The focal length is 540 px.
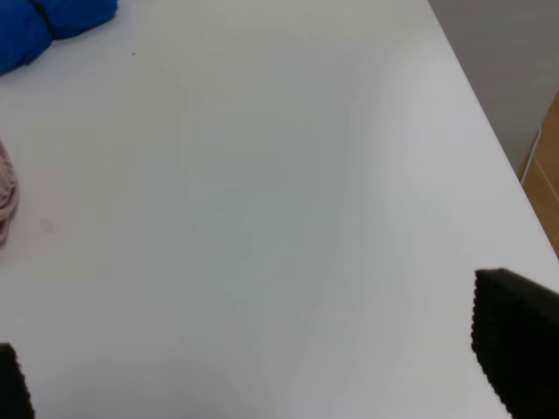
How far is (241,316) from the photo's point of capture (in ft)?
1.132

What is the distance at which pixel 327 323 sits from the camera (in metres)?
0.342

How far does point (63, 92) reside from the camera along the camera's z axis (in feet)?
1.572

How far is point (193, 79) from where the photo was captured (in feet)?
1.613

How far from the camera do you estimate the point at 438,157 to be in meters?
0.434

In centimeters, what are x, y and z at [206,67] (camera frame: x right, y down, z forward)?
(-6.8, -13.2, 50.3)

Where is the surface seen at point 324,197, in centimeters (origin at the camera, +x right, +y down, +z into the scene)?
(3.4, -0.9, 40.7)

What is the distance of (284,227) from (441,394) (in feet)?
0.491

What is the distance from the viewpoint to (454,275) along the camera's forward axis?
1.199 feet

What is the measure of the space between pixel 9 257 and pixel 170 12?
30.6 centimetres

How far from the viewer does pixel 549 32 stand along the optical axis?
84.1 centimetres

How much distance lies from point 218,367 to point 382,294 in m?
0.115

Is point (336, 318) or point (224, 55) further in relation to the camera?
point (224, 55)

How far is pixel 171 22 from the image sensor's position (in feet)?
1.792

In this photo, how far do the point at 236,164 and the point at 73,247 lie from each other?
134 millimetres

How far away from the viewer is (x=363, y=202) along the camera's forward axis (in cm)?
40.4

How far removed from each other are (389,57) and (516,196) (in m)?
0.185

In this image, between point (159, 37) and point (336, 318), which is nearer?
point (336, 318)

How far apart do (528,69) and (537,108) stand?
0.114 metres

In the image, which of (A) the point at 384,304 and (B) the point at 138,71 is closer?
(A) the point at 384,304

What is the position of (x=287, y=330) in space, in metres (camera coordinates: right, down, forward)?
(0.005, 0.076, 0.339)
